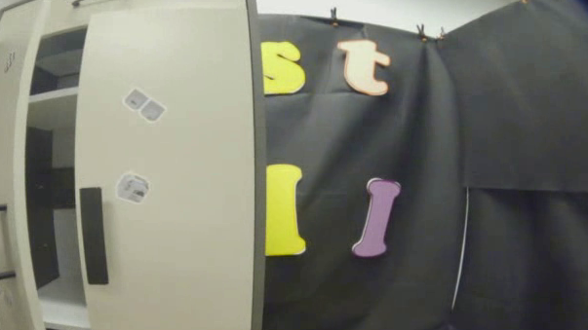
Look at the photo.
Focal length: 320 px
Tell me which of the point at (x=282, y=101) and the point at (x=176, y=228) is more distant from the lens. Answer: the point at (x=282, y=101)
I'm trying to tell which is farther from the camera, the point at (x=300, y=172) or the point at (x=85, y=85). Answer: the point at (x=300, y=172)
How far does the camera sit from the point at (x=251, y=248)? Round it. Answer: 39 centimeters
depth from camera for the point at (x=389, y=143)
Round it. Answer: 101 centimeters
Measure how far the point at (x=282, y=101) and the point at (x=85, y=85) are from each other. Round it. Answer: 73 centimeters
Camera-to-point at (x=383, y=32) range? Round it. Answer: 108 centimeters
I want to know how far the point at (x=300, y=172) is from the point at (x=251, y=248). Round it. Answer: 58 centimeters
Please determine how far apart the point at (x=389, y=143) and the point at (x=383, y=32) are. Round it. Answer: 51 centimeters
